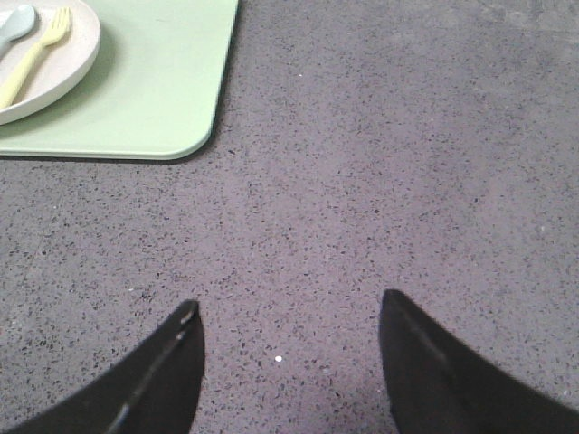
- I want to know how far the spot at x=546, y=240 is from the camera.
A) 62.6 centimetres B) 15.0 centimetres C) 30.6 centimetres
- C) 30.6 centimetres
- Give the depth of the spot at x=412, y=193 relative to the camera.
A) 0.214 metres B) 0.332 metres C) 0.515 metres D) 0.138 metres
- B) 0.332 metres
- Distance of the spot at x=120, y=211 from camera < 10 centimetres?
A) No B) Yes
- A) No
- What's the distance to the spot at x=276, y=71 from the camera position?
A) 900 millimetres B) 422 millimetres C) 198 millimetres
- B) 422 millimetres
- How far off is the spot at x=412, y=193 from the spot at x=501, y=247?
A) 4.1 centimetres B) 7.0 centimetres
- B) 7.0 centimetres
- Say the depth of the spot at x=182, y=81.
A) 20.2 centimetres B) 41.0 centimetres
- B) 41.0 centimetres
